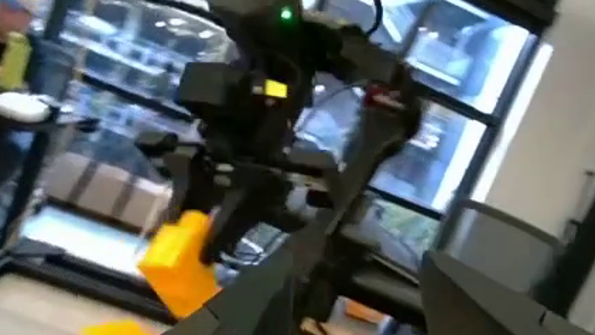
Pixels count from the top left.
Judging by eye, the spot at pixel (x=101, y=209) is 312 cm from the camera.
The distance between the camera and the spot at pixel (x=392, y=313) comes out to 92 cm.
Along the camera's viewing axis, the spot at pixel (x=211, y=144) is 37 cm out.
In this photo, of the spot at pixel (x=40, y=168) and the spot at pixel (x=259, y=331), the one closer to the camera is the spot at pixel (x=259, y=331).
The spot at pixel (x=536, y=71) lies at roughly 293 cm from the camera.
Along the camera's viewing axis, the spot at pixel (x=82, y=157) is 321 cm out.
